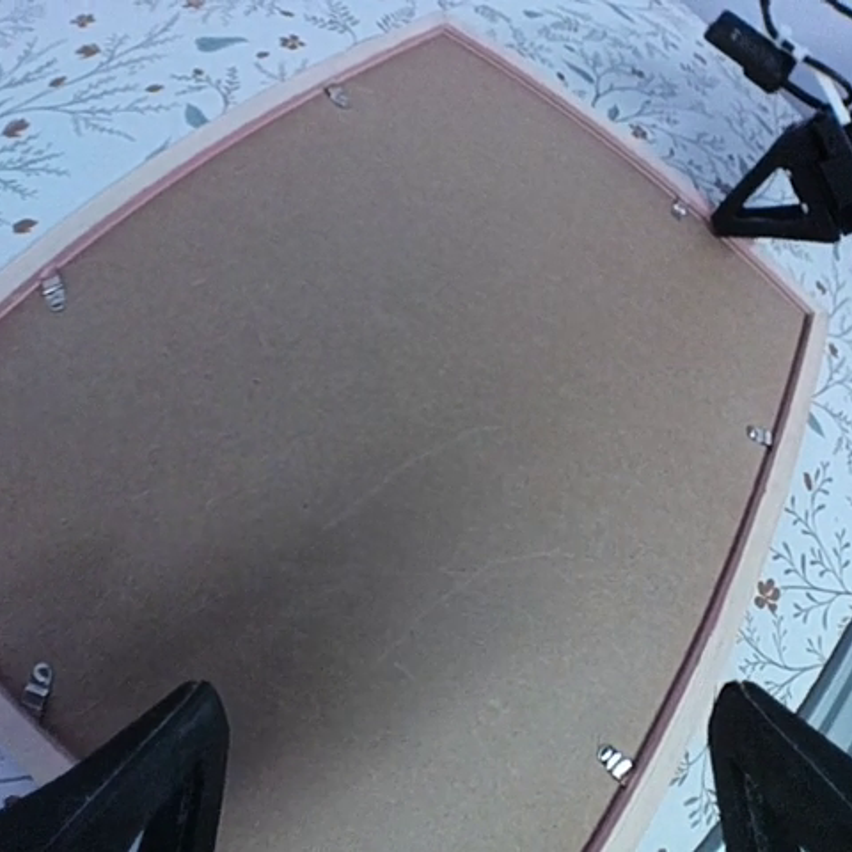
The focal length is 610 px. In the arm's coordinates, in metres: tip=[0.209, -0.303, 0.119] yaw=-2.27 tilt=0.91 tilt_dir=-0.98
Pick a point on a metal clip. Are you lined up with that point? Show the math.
Metal clip: pixel (36, 693)
Spot straight below the gripper: (361, 696)
Offset right in the image ≈ -0.110 m
Offset up in the image ≈ -0.012 m
Image right, in the arm's axes = (cos(yaw), sin(yaw)) = (cos(-2.27), sin(-2.27)) = (-0.644, -0.765)
Image up, in the arm's axes = (-sin(yaw), cos(yaw)) = (0.765, -0.644)
Move = offset right × image right + offset up × image up = -0.110 × (-0.644, -0.765) + (-0.012) × (0.765, -0.644) = (0.062, 0.092) m
New position = tip + move = (0.209, -0.303) + (0.062, 0.092) = (0.271, -0.211) m
Length of the move = √(0.062² + 0.092²) = 0.111 m
Lined up (within 0.02 m)? 0.111 ≥ 0.02, so no
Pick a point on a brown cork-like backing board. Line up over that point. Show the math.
Brown cork-like backing board: pixel (368, 444)
Spot straight below the gripper: (361, 696)
Offset right in the image ≈ -0.001 m
Offset up in the image ≈ 0.090 m
Image right, in the arm's axes = (cos(yaw), sin(yaw)) = (cos(-2.27), sin(-2.27)) = (-0.644, -0.765)
Image up, in the arm's axes = (-sin(yaw), cos(yaw)) = (0.765, -0.644)
Move = offset right × image right + offset up × image up = -0.001 × (-0.644, -0.765) + 0.090 × (0.765, -0.644) = (0.069, -0.057) m
New position = tip + move = (0.209, -0.303) + (0.069, -0.057) = (0.278, -0.360) m
Length of the move = √(0.069² + (-0.057)²) = 0.089 m
Lined up before moving (within 0.02 m)? 0.089 ≥ 0.02, so no
